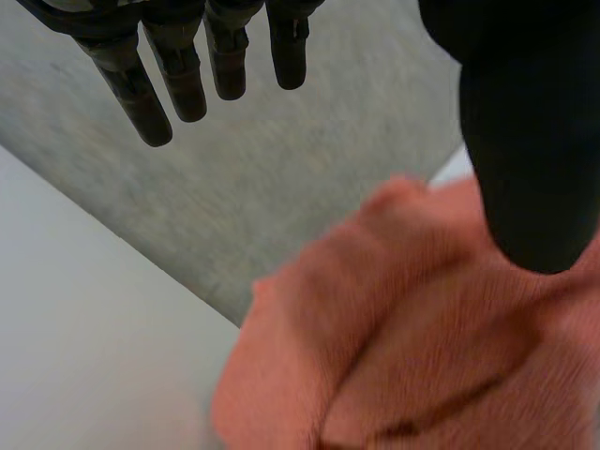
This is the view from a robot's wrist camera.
- the point at (440, 103) distance from lens: 528 mm
- the point at (73, 306) depth value: 340 mm
- true distance the point at (347, 56) to the point at (397, 123): 115 mm
